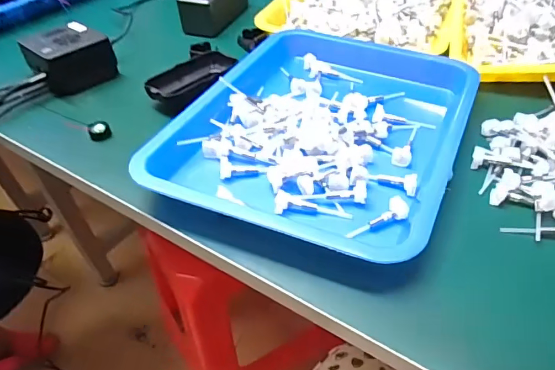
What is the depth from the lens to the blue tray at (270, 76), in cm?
44.7
